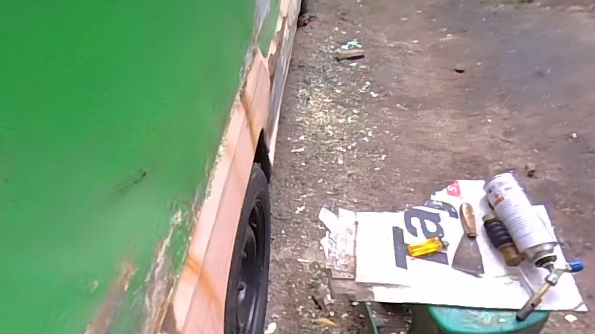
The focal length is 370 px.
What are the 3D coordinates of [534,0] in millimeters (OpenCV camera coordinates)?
(1361, -958, 2140)

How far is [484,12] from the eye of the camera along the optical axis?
2.125 m

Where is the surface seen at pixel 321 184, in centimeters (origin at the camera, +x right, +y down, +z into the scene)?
(9.3, 6.8, 142.9)

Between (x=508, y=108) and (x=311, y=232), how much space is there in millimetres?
1036

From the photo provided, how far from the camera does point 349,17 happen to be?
2.267m

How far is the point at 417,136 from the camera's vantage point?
5.071 feet

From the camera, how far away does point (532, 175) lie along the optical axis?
1.385 metres

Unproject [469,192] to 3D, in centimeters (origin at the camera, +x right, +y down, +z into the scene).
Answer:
(37.4, 5.5, 81.1)

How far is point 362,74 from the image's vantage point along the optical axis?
1.856m

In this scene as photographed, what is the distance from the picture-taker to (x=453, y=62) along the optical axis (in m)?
1.842

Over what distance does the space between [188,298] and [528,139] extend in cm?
154.2

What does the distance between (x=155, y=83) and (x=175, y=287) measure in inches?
24.35

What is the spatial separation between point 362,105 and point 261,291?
986 millimetres

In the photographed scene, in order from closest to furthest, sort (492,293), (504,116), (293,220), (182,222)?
1. (182,222)
2. (492,293)
3. (293,220)
4. (504,116)

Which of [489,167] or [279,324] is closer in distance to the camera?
[279,324]

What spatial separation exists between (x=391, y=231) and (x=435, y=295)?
144 millimetres

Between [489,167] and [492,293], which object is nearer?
[492,293]

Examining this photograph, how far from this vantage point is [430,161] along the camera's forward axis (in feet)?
4.811

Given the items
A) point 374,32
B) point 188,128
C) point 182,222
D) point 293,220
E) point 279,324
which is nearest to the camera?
point 182,222

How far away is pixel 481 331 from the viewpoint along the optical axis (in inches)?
25.63

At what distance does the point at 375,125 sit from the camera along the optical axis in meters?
1.614

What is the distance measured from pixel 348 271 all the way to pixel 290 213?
0.662 meters
